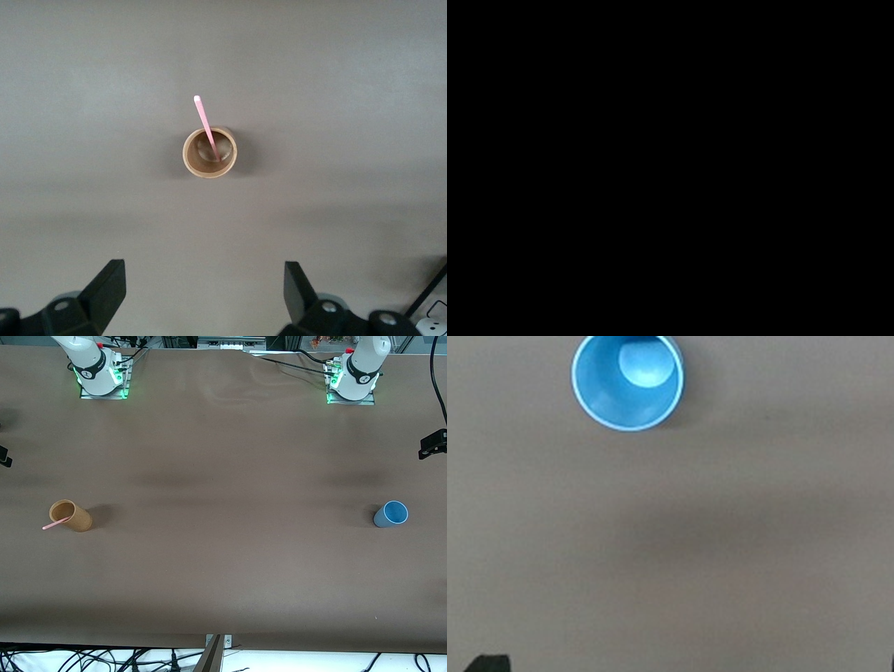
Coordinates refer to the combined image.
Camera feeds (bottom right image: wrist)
At what distance from the camera does the blue cup near (627, 378) appear? Roughly is fine.

55 centimeters or so.

Measure the straight-line distance from the spot at pixel (449, 418) to the spot at pixel (733, 516). Roughly is fine.

About 27 centimeters.

Which sits closer to the camera, the spot at pixel (781, 411) or the spot at pixel (602, 647), in this frame?

Going with the spot at pixel (781, 411).

Checking: how far is the spot at pixel (615, 577) from the blue cup near (627, 378)? Roughly is fine.

Best guess: 19 centimeters.

